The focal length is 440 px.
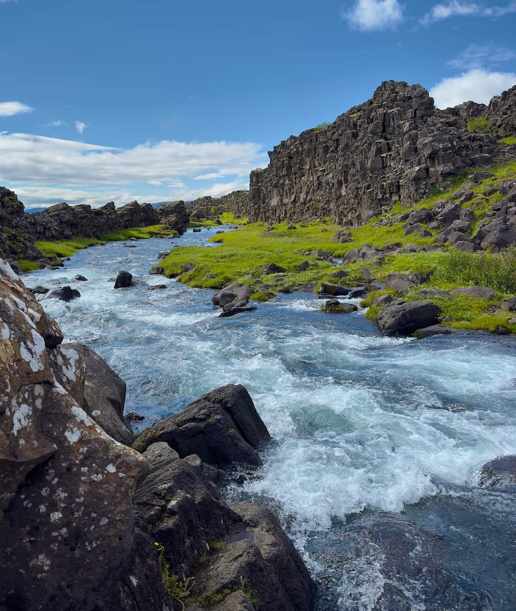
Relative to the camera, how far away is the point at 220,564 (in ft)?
26.9

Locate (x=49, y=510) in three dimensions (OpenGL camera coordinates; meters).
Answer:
(-2.87, -2.83, -6.04)

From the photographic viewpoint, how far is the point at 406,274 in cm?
4356

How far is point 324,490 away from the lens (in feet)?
44.3

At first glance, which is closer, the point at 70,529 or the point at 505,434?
the point at 70,529

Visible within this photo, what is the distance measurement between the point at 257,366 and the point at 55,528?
19.2 m

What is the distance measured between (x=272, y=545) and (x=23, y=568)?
4868mm

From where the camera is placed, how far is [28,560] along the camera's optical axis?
584 centimetres

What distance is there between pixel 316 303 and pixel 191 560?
33686 mm

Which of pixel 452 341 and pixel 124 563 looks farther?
pixel 452 341

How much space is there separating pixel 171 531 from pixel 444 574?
6.50 metres

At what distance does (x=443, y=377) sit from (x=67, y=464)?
793 inches

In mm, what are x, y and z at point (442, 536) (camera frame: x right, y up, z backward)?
(4761, -5986, -11352)

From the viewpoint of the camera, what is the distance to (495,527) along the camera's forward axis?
11633 mm

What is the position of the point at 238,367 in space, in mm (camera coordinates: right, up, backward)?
(-1117, -3553, -25000)

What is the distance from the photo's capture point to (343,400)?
66.2 feet

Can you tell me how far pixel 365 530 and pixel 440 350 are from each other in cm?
1708

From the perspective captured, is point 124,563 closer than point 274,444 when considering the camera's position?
Yes

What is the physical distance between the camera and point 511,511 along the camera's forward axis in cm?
1225

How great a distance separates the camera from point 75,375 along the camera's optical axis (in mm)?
8336

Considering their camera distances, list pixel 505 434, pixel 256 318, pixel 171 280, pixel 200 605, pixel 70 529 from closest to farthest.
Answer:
pixel 70 529
pixel 200 605
pixel 505 434
pixel 256 318
pixel 171 280

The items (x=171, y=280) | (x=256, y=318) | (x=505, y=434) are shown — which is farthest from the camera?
(x=171, y=280)

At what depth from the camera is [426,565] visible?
1024cm
